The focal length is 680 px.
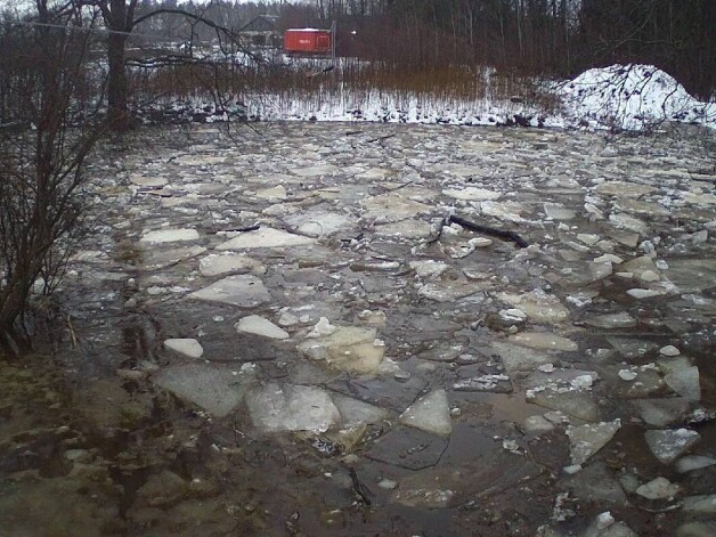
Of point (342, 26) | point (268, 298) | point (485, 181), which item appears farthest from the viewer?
point (342, 26)

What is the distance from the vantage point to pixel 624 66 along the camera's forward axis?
6.62 metres

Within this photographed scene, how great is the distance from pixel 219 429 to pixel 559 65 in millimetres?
7958

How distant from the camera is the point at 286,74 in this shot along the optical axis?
1466 cm

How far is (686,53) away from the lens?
7.65 metres

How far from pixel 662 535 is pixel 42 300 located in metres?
3.71

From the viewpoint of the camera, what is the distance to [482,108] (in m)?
14.8

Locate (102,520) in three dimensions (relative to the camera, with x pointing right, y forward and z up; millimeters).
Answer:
(-962, 2548, -947)

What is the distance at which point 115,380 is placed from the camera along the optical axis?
3.56 meters

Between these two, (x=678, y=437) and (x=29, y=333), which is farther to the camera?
(x=29, y=333)

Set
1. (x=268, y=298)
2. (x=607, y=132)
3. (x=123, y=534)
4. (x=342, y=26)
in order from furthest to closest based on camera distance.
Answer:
(x=342, y=26), (x=607, y=132), (x=268, y=298), (x=123, y=534)

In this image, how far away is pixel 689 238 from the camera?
19.8 ft

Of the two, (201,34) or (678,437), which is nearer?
(678,437)

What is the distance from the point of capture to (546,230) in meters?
6.25

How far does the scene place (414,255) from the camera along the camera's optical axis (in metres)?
5.56

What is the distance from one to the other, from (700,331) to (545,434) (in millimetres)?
1681

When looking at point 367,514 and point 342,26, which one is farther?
point 342,26

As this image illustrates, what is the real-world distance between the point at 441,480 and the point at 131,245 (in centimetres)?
387

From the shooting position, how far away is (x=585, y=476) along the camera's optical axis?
2866mm

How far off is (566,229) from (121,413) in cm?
443

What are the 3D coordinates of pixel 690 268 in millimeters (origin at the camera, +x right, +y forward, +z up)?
(2587, 5302, 0)

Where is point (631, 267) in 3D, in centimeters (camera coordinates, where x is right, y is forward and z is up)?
(213, 532, 1)

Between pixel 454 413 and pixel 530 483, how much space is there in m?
0.61
